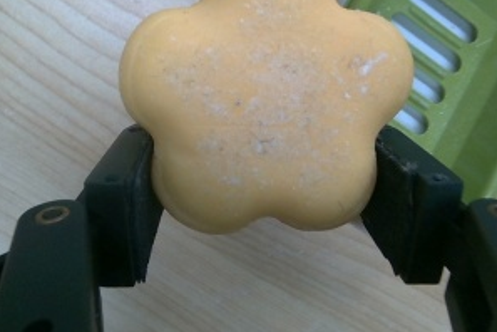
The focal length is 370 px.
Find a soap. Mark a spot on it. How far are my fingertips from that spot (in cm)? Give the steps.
Where the fingertips would meet: at (265, 156), depth ≈ 11.2 cm
Soap: at (263, 89), depth ≈ 7.0 cm
Ahead = object depth - fingertip depth = 7.0 - 11.2 = -4.2 cm
Right of the fingertips ≈ -0.4 cm
Down from the fingertips ≈ -1.5 cm
Distance = sqrt(ahead^2 + right^2 + down^2) = sqrt((-4.2)^2 + (-0.4)^2 + (-1.5)^2) = 4.5 cm
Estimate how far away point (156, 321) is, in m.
0.157
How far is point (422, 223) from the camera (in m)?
0.069
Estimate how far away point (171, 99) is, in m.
0.069
